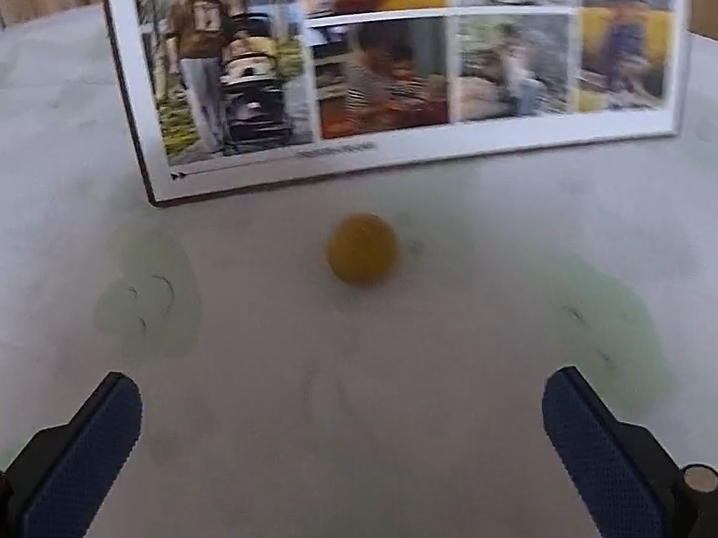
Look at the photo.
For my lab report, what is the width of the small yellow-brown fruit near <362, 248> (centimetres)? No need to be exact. 3cm
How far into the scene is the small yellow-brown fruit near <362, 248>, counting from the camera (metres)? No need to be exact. 0.18m
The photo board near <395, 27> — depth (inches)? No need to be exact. 8in
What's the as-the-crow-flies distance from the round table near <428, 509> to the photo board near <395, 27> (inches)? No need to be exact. 7in
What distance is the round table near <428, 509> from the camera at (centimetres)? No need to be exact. 13cm
